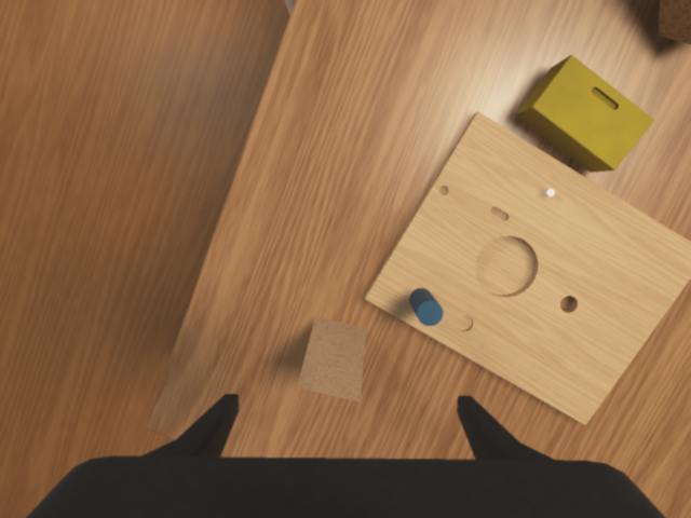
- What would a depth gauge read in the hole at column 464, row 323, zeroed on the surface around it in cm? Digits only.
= 0.3
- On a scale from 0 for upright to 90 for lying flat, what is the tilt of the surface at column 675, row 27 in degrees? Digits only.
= 0
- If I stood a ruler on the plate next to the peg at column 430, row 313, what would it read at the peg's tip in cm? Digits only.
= 4.3
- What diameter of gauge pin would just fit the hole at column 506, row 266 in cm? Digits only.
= 4.9
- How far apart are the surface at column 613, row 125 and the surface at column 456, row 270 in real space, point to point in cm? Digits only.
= 14.8
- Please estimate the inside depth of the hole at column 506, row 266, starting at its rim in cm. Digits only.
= 0.9
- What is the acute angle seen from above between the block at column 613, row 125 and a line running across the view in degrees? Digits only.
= 36
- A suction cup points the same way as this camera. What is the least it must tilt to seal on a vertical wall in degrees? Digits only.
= 81
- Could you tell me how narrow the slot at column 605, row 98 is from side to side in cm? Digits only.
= 0.5
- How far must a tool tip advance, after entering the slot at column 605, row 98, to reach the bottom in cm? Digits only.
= 0.4
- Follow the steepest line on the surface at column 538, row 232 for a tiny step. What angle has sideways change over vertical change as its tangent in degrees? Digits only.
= 90
